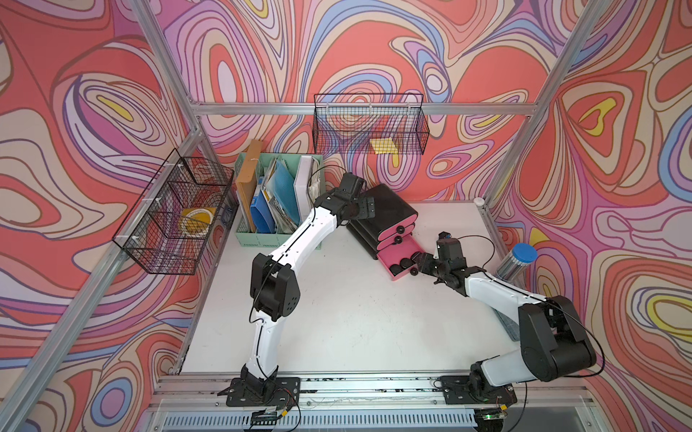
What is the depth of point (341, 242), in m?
1.088
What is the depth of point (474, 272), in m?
0.664
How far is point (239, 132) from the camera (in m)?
0.992
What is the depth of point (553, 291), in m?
0.862
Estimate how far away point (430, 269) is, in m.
0.835
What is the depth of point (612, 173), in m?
0.665
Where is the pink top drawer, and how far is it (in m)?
(400, 228), 0.929 m
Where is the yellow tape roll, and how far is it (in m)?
(195, 221), 0.711 m
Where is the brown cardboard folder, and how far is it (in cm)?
(247, 185), 82.3 cm
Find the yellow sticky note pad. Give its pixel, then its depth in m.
(385, 145), 0.930 m
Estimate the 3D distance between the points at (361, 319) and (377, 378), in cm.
17.9
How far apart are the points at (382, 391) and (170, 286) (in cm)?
72.5
